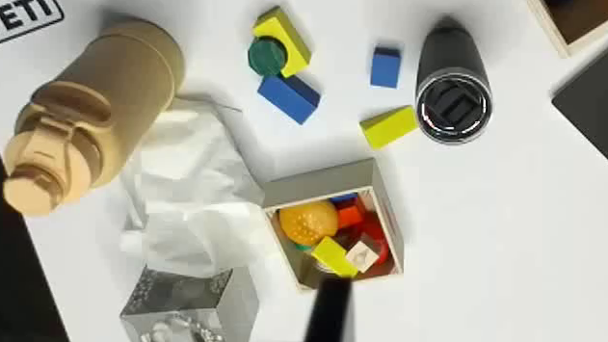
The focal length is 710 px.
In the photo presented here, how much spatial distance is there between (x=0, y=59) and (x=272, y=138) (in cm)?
30.0

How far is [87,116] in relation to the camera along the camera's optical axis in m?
0.623

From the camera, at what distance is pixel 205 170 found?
82.2cm

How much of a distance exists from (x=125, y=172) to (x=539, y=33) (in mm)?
482

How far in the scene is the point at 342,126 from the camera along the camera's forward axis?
831 millimetres

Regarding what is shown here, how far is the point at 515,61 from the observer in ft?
2.498

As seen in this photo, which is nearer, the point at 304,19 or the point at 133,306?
the point at 304,19

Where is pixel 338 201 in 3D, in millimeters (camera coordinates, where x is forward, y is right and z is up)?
(860, 43, -38)

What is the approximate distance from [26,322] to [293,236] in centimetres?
151.8

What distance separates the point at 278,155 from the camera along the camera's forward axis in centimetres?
86.1

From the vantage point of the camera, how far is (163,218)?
2.820 ft

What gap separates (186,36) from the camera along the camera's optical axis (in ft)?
2.616

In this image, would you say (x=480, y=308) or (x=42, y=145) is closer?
(x=42, y=145)

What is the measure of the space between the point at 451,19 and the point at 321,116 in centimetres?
18.5

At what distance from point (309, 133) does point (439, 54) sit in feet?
0.664

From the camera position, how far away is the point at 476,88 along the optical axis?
2.185 ft

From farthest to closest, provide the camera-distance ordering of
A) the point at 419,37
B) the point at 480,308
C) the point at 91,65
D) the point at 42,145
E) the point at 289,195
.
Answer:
the point at 480,308, the point at 289,195, the point at 419,37, the point at 91,65, the point at 42,145

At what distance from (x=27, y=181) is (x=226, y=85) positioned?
28.7 cm

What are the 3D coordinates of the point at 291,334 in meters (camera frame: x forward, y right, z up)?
(1.008, -0.017, -0.234)

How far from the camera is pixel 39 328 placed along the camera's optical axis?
213.2 cm

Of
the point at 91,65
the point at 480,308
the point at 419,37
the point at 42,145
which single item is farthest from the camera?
the point at 480,308

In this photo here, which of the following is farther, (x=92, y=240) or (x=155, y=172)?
(x=92, y=240)

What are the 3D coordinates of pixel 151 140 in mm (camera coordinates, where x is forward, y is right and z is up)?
(820, -165, 33)
